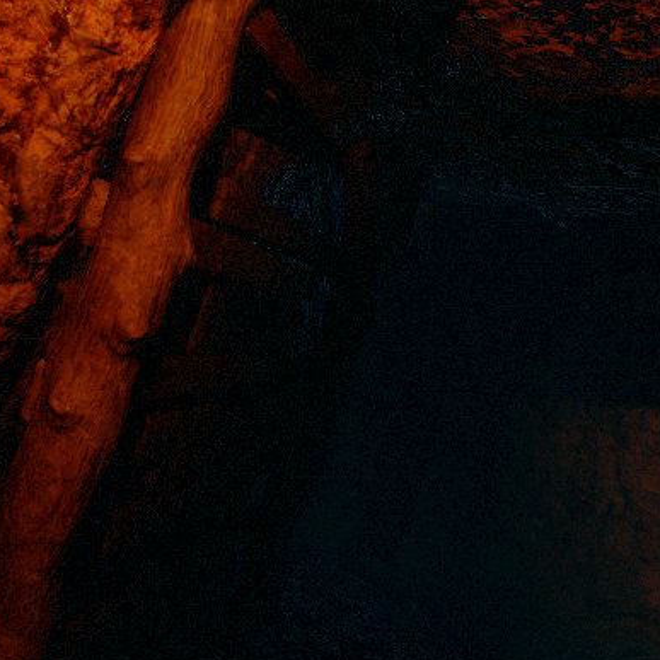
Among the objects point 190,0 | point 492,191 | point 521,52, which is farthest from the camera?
point 492,191

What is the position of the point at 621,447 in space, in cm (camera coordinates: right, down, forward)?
(288, 111, 600)

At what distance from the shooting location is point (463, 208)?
6.60m

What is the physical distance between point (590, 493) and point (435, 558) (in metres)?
1.79

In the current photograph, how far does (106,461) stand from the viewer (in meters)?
2.04

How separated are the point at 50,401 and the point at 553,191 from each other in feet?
15.5

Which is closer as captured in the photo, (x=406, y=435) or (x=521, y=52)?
(x=521, y=52)

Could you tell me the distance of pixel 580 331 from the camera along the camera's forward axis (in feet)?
19.9

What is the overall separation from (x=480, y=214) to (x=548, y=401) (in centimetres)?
220

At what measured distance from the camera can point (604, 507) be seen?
6.07 metres

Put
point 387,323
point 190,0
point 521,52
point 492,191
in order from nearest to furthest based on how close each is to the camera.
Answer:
point 190,0
point 521,52
point 492,191
point 387,323

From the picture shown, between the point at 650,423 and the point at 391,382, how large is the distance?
260cm

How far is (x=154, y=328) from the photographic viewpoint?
80.2 inches

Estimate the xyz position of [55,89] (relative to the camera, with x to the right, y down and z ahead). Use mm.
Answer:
(-960, -839, 1725)

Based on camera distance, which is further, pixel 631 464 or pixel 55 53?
pixel 631 464

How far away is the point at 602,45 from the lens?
2.55 metres

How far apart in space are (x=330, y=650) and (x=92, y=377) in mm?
4350

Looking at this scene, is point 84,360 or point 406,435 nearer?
point 84,360

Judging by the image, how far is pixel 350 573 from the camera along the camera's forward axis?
6894 mm

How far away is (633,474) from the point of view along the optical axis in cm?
598

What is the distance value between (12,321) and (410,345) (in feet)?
17.3

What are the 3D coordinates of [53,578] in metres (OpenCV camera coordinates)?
(-1.01, 0.88, 2.06)

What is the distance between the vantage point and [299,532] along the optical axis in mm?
5411
